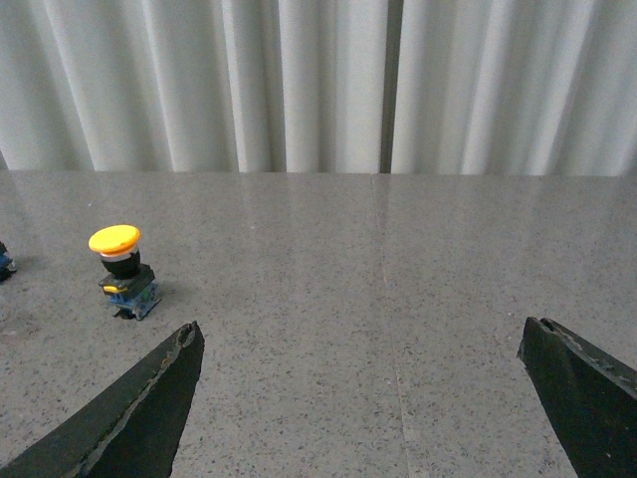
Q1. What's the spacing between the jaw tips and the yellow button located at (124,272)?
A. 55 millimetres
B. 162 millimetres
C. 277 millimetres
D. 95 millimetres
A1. C. 277 millimetres

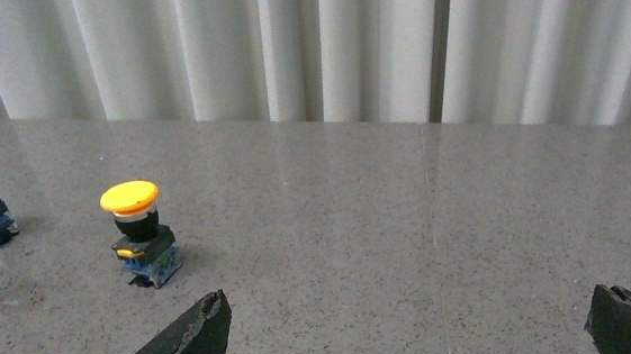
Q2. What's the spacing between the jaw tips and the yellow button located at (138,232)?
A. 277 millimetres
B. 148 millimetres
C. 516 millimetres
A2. A. 277 millimetres

